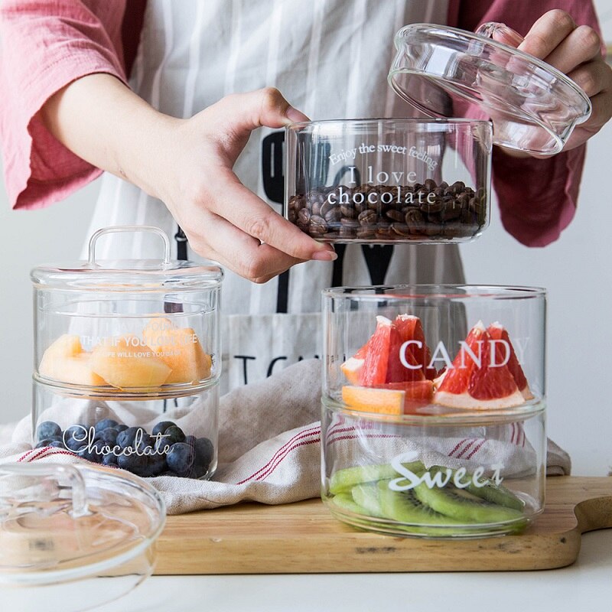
Can I get the width of the clear glass container near (128, 360)? [centimeters] A rough figure will do. Answer in a sentence.
The estimated width of the clear glass container near (128, 360) is 11 centimetres.
At what distance from the camera does the glass lid near (488, 84) appear? [centimeters] A rough figure will do. Answer in a sentence.
In camera coordinates, the glass lid near (488, 84) has a depth of 70 centimetres.
How far is the clear glass container near (128, 360) from me, looking through this camera? [centimeters] A rough figure will do. Answer in a sentence.
The distance from the camera to the clear glass container near (128, 360) is 73 centimetres.
What would a ruler say the glass lid near (488, 84) is, lengthwise? [centimeters] A rough figure will do. Answer in a sentence.
In the real world, the longest dimension of the glass lid near (488, 84) is about 10 centimetres.
